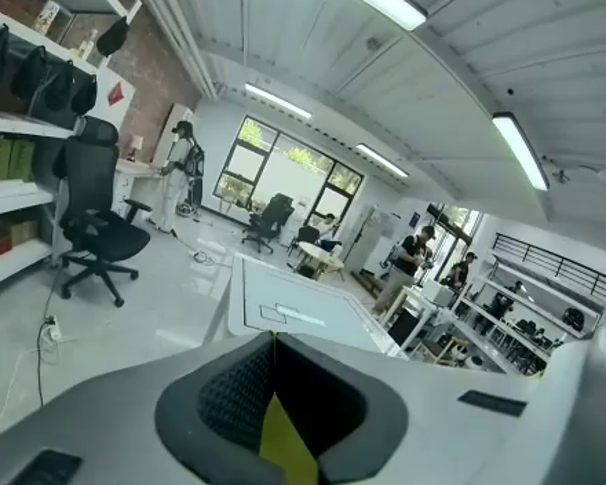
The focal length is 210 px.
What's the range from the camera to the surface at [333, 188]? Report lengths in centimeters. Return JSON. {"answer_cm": 733.2}
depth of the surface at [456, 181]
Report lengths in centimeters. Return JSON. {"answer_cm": 498.6}
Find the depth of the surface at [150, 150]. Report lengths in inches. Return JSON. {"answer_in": 160.3}
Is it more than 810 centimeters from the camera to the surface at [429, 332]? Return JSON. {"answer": false}
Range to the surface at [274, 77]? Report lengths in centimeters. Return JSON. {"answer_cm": 354.0}
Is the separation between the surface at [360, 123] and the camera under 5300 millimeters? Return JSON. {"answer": true}
